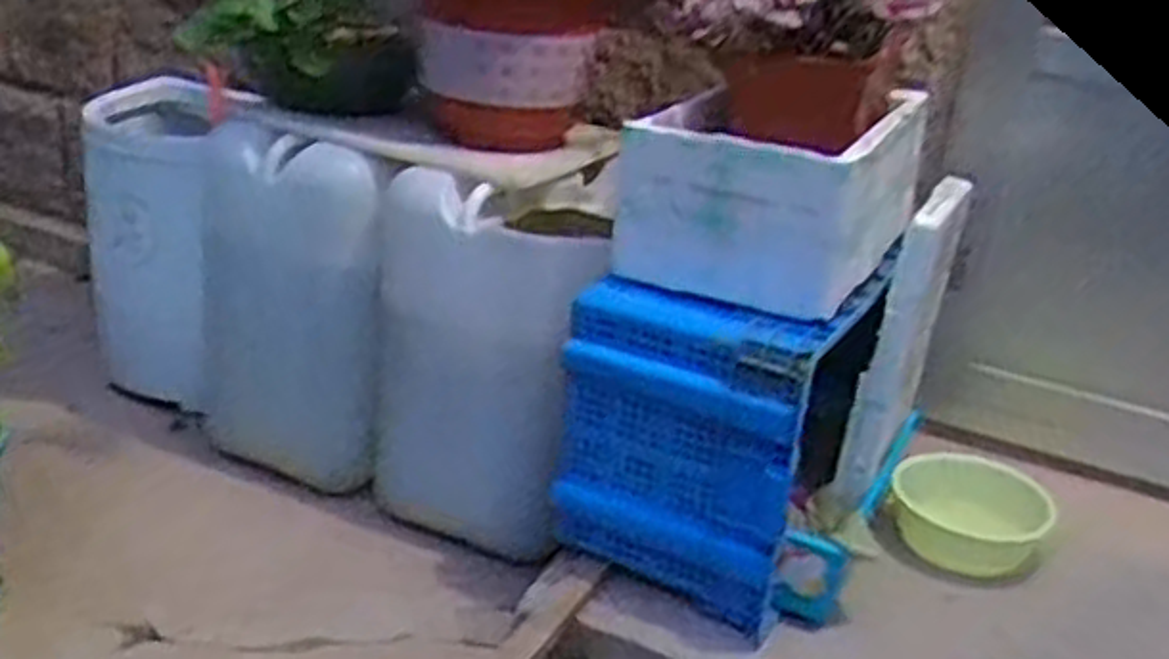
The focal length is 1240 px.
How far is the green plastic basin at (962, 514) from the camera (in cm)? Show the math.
Endpoints: (892, 511), (1057, 511)
Physical size ≈ 22.7 cm
Size in pixels = 1057 - 892 = 165 px
Depth = focal length * physical size / size in pixels = 1240 * 22.7 / 165 = 170.6 cm
